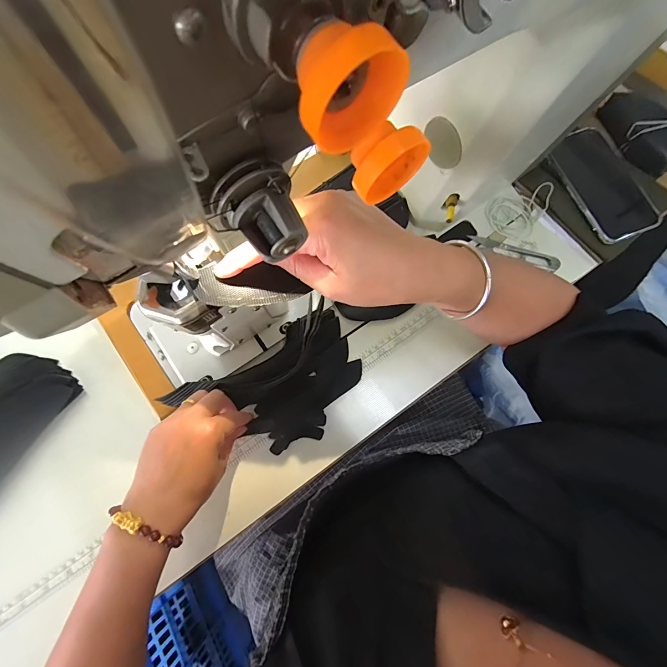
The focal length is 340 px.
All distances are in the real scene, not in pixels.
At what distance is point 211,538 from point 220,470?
0.446 feet

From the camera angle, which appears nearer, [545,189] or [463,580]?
[463,580]

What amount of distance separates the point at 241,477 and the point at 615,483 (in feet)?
1.081

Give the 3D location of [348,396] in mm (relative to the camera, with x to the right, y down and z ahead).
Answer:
(18, 74, 405)

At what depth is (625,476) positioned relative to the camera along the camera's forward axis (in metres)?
0.206

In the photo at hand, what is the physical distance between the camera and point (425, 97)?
31.5 centimetres

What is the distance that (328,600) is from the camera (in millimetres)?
238

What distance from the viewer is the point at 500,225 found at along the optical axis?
1.512 ft

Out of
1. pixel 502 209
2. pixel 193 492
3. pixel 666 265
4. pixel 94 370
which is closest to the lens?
pixel 193 492

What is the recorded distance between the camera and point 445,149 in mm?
323

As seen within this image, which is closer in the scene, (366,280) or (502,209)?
(366,280)

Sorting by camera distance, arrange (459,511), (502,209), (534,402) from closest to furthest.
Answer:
(459,511), (534,402), (502,209)

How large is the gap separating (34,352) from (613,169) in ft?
2.544

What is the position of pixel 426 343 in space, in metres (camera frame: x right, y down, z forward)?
(0.114, 0.012, 0.419)

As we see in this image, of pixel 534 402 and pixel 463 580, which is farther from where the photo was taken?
pixel 534 402

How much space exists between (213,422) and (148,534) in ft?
0.311

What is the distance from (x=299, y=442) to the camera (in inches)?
15.31

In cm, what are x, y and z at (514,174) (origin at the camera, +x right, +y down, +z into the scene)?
(24.5, -21.5, 46.3)

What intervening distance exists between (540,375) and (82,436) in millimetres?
500

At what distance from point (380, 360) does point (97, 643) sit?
338 mm

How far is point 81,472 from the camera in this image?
1.300ft

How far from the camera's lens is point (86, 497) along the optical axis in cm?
39.4

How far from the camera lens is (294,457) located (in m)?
0.384
